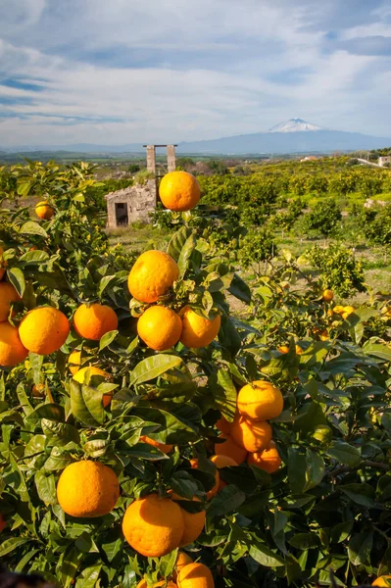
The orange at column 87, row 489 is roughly 3.1 inches across.
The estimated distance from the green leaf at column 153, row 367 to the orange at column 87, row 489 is 7.4 inches.
